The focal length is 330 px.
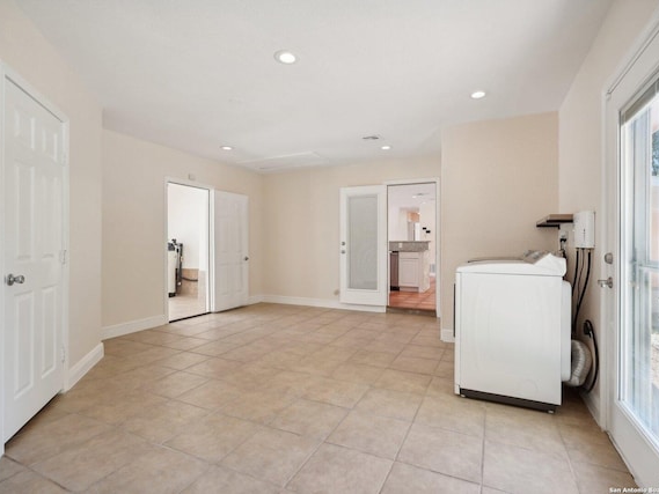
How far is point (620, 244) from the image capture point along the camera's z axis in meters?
1.76

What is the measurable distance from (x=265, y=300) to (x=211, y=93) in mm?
4348

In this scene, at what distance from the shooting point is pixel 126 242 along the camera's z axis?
4265 mm

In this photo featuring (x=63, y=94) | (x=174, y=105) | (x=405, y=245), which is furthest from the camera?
(x=405, y=245)

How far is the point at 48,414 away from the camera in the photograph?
2.23 meters

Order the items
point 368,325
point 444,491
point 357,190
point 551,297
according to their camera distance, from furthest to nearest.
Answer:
point 357,190 > point 368,325 > point 551,297 > point 444,491

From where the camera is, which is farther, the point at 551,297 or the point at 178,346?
the point at 178,346

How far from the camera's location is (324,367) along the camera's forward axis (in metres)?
3.05

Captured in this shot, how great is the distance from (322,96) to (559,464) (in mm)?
3181

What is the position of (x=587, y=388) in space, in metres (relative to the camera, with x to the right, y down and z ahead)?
(1.81, 0.99, 2.24)

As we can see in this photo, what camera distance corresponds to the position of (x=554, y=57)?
7.81 ft

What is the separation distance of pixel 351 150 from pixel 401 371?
10.8 feet

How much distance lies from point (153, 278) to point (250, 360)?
2.23 metres

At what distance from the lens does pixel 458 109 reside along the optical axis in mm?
3339

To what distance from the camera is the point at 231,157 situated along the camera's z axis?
5.31 meters

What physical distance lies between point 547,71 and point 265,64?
7.31ft

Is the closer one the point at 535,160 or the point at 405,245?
the point at 535,160

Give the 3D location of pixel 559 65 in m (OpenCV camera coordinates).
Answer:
(1.78, -1.40, 2.48)

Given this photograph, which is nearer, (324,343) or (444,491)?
(444,491)

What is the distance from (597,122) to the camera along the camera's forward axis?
2116 mm

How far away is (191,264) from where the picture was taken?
7526mm

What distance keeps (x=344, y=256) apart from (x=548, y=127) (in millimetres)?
3460

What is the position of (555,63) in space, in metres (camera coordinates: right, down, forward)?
(1.73, -1.41, 2.46)
